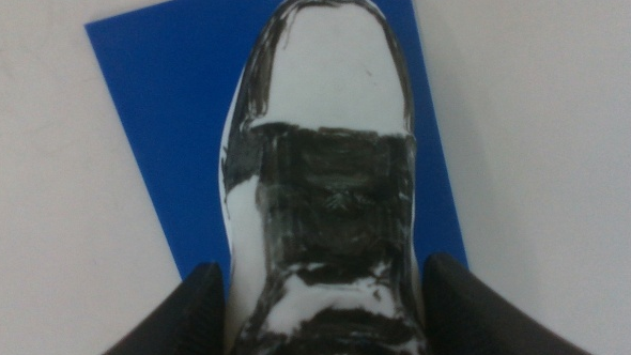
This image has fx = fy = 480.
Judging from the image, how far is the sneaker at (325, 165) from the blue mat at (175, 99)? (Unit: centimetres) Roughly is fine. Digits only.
7
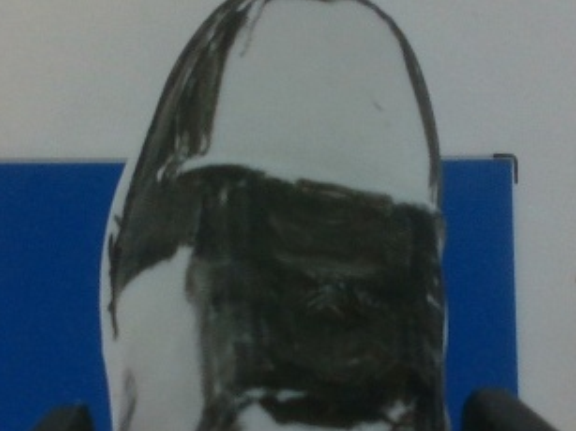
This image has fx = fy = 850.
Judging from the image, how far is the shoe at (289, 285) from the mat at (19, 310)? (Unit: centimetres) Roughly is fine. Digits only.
20
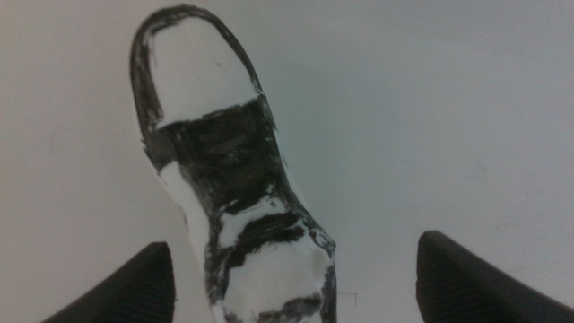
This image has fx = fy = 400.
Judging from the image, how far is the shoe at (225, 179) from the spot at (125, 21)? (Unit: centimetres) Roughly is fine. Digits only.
9
